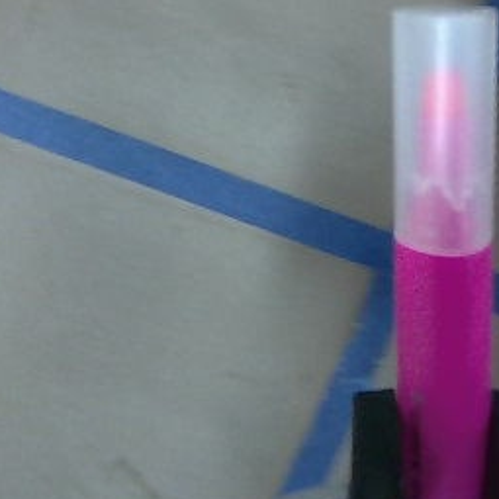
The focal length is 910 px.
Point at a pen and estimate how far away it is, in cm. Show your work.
Pixel: (441, 45)
Edge pixels: (396, 298), (492, 298)
Size in the image = 492 - 396 = 96 px
True size ~ 1.5 cm
Distance = focal length * true size / size in the image = 910 * 1.5 / 96 = 14.2 cm
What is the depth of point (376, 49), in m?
0.208
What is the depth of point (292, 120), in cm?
21.1
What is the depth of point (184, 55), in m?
0.209
